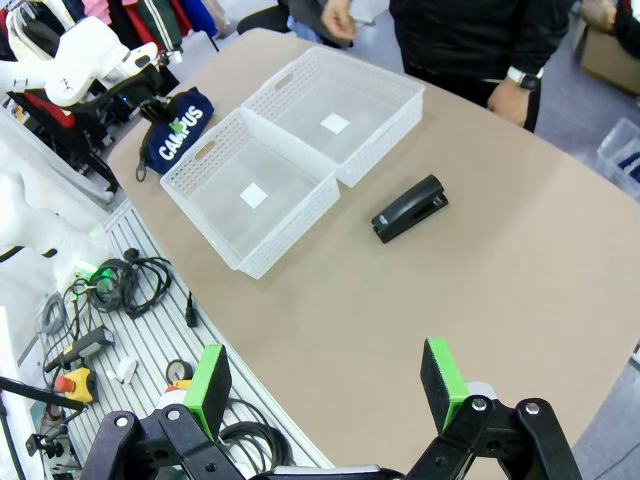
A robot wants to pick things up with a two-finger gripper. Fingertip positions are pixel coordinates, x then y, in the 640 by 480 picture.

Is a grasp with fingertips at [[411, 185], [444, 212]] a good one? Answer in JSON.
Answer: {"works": true}

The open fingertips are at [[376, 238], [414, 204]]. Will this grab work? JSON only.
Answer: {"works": false, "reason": "finger_hits_object"}

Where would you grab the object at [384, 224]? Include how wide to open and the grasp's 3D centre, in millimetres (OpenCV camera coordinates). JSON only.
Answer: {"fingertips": [[377, 207], [415, 236]], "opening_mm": 77, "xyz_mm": [110, -37, 524]}

